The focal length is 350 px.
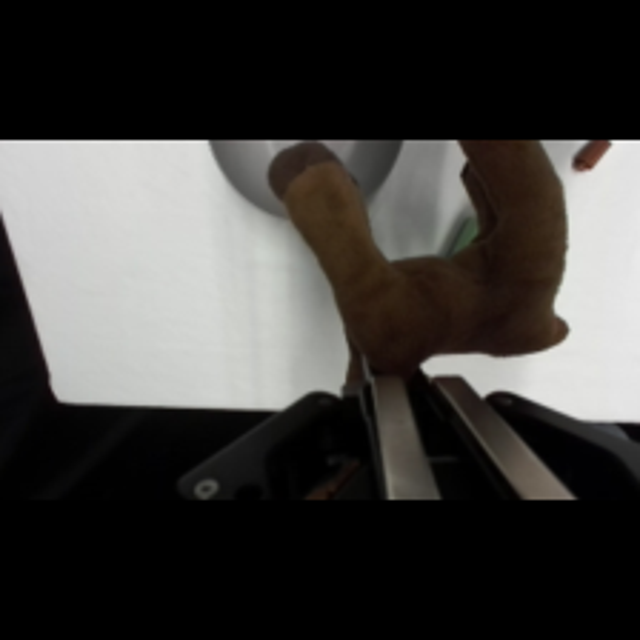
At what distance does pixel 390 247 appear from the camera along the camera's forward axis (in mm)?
380

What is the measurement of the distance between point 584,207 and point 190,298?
44.1cm

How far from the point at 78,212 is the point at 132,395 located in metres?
0.243

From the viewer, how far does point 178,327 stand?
1.435 feet

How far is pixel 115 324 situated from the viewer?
1.457 ft

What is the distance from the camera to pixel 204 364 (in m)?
0.452

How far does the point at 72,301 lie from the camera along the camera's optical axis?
439mm

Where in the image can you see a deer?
(444,272)

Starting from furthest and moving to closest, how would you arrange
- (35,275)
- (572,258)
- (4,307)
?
(4,307), (35,275), (572,258)

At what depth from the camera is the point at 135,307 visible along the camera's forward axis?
1.423ft

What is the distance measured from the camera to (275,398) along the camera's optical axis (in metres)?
0.459

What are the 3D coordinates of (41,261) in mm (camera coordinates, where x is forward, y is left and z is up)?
(425, 344, 78)

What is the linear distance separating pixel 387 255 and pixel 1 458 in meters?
0.616

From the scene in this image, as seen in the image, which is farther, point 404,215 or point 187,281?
point 187,281

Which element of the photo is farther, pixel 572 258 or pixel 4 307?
pixel 4 307

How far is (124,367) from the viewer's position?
1.525 ft

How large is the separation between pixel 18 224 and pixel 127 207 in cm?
14.2

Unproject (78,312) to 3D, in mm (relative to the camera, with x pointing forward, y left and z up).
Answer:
(444, 311, 15)
